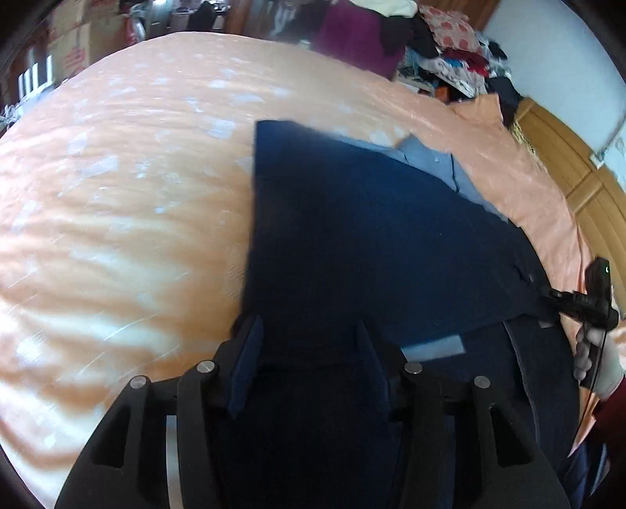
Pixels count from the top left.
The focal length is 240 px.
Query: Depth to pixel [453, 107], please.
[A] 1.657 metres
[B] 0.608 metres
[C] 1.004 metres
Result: C
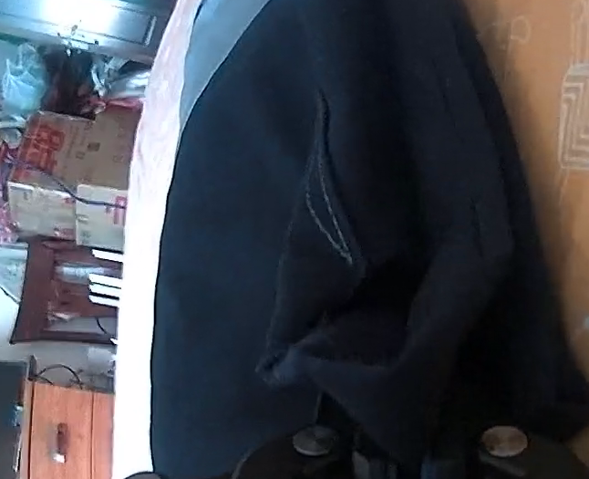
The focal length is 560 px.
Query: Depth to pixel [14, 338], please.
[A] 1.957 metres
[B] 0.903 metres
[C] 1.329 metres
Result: A
